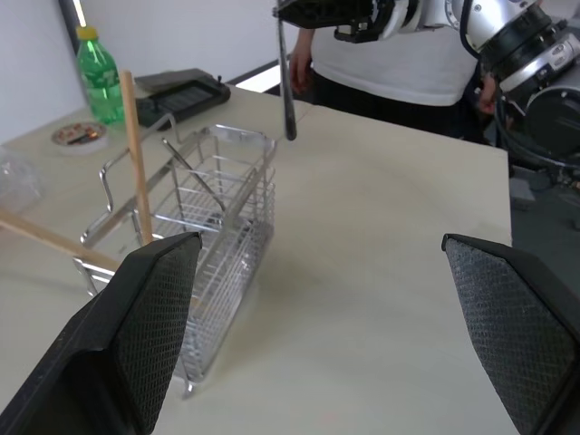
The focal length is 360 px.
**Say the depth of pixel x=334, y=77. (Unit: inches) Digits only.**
33.8

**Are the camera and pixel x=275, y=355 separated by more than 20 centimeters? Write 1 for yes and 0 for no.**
1

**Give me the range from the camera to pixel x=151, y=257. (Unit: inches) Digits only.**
3.0

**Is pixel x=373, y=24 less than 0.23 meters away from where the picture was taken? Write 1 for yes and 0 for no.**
0

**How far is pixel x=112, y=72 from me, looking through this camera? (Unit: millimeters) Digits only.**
623

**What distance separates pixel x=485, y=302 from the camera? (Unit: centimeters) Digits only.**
8.3

